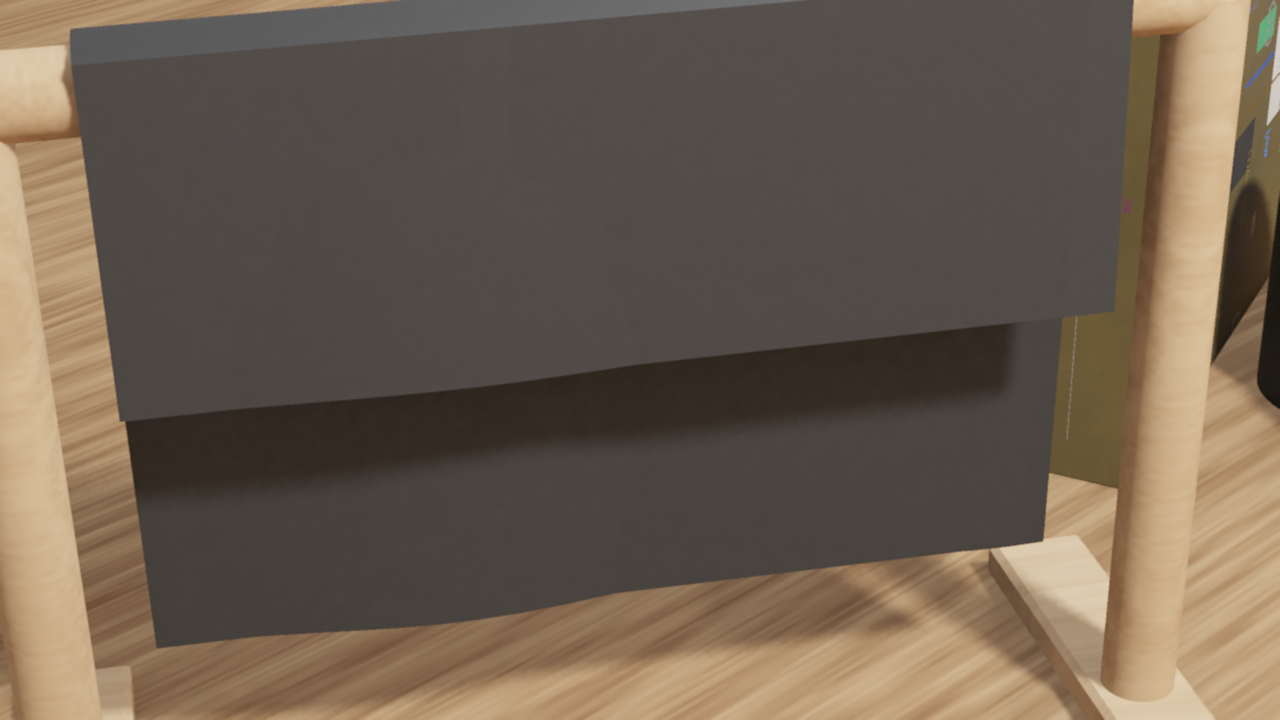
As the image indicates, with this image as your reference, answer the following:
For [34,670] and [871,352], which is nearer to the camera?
[34,670]

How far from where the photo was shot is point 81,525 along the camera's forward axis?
2.513 feet

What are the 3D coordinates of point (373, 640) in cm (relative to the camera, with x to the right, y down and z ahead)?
(-8.2, 8.6, 70.3)

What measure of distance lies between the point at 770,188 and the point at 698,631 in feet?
0.667

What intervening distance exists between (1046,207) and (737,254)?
3.08 inches

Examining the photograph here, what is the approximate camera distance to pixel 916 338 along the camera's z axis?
0.608 m

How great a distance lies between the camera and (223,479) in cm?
58.6

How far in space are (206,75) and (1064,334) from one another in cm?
35.3

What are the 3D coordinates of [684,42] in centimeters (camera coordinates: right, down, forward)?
(1.0, -7.3, 52.5)

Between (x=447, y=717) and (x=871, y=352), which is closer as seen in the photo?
(x=871, y=352)

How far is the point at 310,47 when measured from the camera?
50.6 centimetres

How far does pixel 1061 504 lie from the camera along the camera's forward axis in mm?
768

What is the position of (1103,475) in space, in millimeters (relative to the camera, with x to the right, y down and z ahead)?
(157, 39, 776)

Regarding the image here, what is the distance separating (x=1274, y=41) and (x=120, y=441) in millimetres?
440

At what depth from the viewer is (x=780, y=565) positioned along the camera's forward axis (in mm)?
634

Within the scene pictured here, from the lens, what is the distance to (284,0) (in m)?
1.247

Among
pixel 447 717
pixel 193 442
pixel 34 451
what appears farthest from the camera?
pixel 447 717

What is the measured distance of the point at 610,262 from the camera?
54.4cm

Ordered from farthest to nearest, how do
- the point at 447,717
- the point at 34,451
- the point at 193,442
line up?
the point at 447,717, the point at 193,442, the point at 34,451

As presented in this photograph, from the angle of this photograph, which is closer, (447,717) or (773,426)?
(773,426)

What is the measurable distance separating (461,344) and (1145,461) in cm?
19.4

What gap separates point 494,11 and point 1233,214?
0.400m

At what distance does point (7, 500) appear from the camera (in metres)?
0.543
